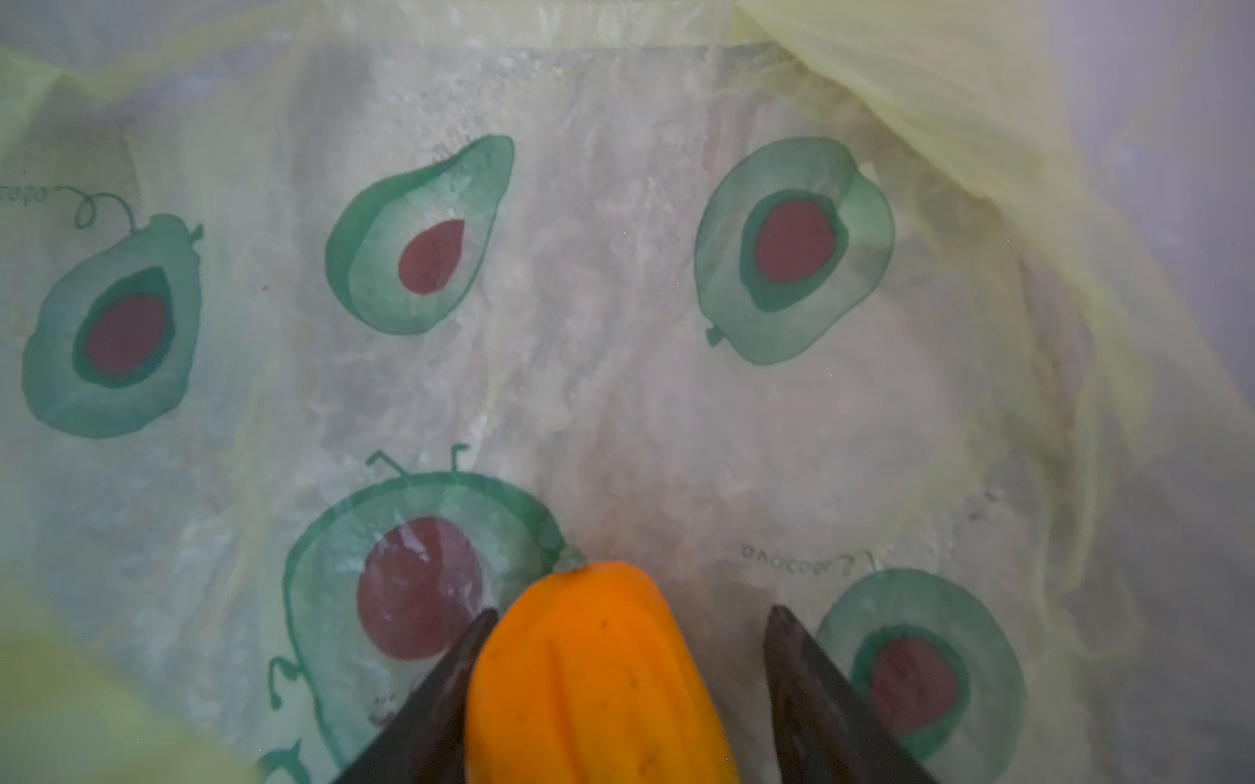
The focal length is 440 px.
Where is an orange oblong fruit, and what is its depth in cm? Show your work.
Pixel: (590, 703)
Endpoints: (473, 673), (697, 673)
Size in pixels = 697 − 473 = 224 px
Physical size ≈ 3.9 cm
Distance = focal length × physical size / size in pixels = 440 × 3.9 / 224 = 7.7 cm
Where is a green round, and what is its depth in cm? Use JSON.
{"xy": [899, 600], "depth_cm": 10.1}
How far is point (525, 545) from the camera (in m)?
0.102
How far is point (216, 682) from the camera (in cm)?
9.8
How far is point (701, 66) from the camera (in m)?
0.116
